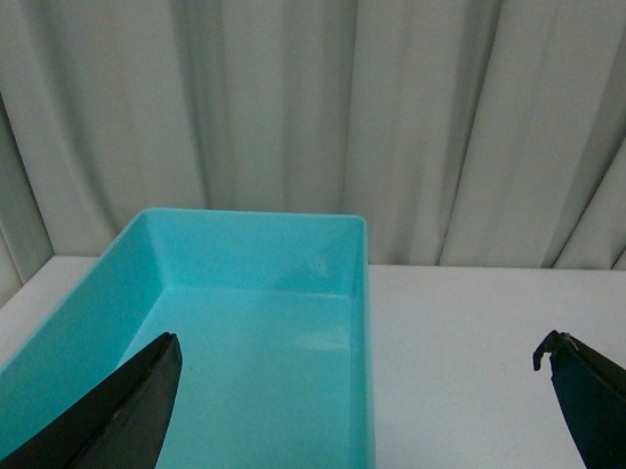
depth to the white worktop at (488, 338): 0.47 m
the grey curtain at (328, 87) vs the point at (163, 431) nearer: The point at (163, 431)
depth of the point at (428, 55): 0.44 m
